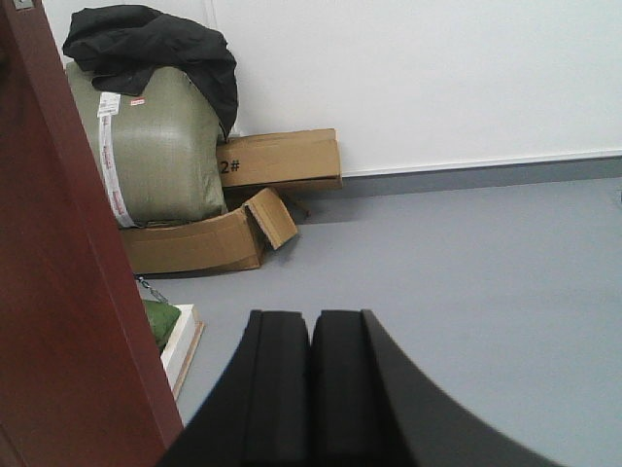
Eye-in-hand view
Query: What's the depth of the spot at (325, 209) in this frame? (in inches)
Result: 86 inches
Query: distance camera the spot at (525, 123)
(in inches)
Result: 80 inches
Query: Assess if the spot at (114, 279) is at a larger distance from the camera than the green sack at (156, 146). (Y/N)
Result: N
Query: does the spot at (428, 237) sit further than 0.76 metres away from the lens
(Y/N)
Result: Y
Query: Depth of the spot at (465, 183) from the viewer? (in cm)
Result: 218 centimetres
